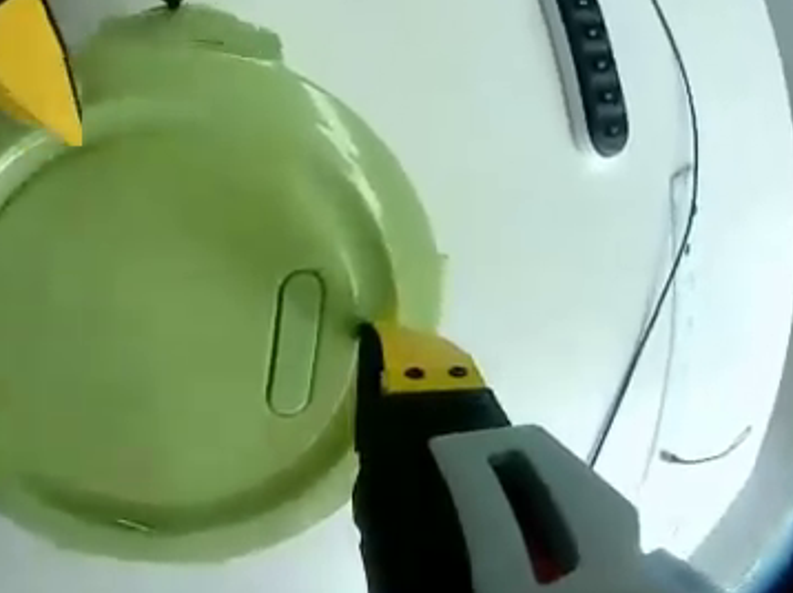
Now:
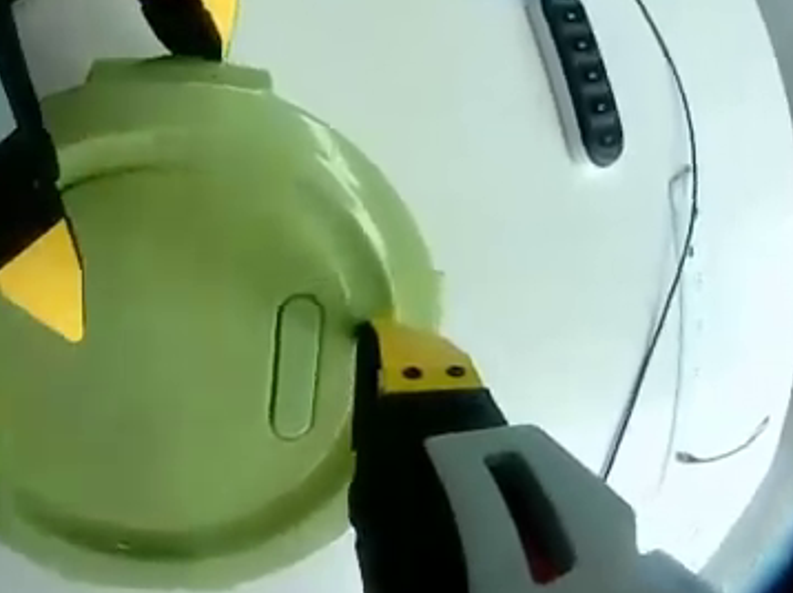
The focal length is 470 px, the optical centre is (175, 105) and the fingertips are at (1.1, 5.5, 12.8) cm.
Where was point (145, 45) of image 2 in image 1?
out of view
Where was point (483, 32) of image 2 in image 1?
[492, 13]
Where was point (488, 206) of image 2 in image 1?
[489, 189]
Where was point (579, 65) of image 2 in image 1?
[588, 53]
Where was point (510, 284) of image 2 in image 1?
[512, 268]
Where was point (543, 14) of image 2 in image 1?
out of view
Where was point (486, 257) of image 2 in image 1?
[487, 240]
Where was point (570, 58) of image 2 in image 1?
[579, 45]
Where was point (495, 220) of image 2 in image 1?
[496, 203]
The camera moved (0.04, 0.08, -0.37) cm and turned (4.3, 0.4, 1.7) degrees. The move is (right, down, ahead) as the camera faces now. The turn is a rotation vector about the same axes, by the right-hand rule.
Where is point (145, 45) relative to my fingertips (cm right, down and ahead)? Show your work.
In image 1: out of view, so can't triangulate
Depth by eye: about 22.0 cm
Right of the camera = (x - centre x) * depth / focal length = (145 - 175) * 22.0 / 470 = -1.4 cm
Down from the camera = (y - centre y) * depth / focal length = (45 - 105) * 22.0 / 470 = -2.8 cm
Offset = (right, down, depth) - fingertips = (-1.4, -2.8, 22.0) - (1.1, 5.5, 12.8) = (-2.5, -8.3, 9.2) cm
If I closed now, would that point be between the fingertips? no
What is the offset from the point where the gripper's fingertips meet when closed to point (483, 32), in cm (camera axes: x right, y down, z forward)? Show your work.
In image 1: (492, 13)
Lens distortion: too large to triangulate
Depth by eye: about 22.7 cm
Right of the camera: about 17.8 cm
Down from the camera: about -4.3 cm
Offset = (right, down, depth) - fingertips = (17.8, -4.3, 22.7) - (1.1, 5.5, 12.8) = (16.7, -9.8, 9.9) cm
If I closed now, would that point be between the fingertips? no
